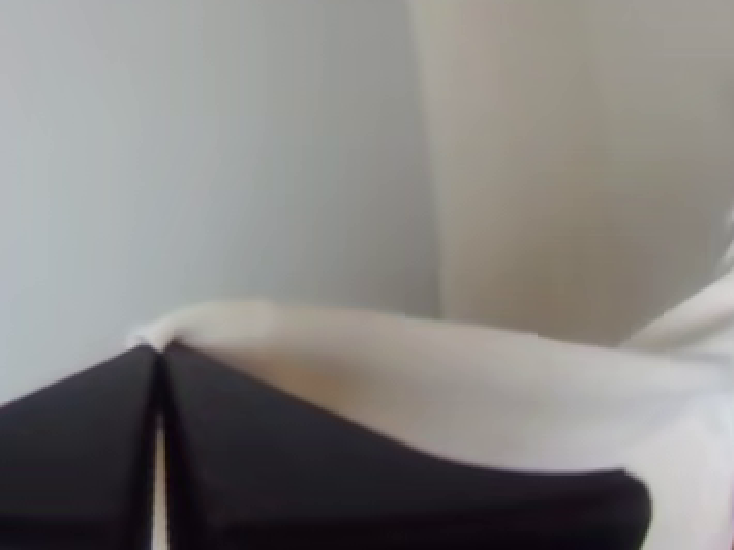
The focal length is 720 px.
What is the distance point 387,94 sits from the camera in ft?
4.383

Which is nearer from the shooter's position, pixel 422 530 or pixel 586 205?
pixel 422 530

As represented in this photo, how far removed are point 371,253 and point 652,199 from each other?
113.1 cm

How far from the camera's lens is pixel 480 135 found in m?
1.572

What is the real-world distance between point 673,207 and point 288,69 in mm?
1349

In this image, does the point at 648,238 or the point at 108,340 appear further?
the point at 648,238

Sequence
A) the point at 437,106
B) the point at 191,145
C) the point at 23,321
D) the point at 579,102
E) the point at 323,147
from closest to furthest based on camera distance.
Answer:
1. the point at 23,321
2. the point at 191,145
3. the point at 323,147
4. the point at 437,106
5. the point at 579,102

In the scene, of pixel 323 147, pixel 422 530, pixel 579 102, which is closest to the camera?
pixel 422 530

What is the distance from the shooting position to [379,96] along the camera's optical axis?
1317 millimetres

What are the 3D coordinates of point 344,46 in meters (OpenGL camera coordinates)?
(-0.031, 0.407, -1.242)

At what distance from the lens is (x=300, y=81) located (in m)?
1.160

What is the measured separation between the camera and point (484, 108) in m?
1.587

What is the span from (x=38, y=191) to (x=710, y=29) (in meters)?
1.832

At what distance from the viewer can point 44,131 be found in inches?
32.60

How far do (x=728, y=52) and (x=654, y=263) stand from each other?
640 mm

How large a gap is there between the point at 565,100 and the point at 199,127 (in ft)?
4.039

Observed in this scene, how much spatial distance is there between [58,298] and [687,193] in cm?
174.8

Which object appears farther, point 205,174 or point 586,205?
point 586,205

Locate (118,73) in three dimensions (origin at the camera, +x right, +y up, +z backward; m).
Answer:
(-0.334, 0.276, -0.906)

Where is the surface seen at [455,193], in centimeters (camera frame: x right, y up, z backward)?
(19.1, 16.6, -149.9)

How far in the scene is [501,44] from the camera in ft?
5.444

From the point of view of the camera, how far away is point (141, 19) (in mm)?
928

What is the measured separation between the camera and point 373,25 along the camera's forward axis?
130.6cm
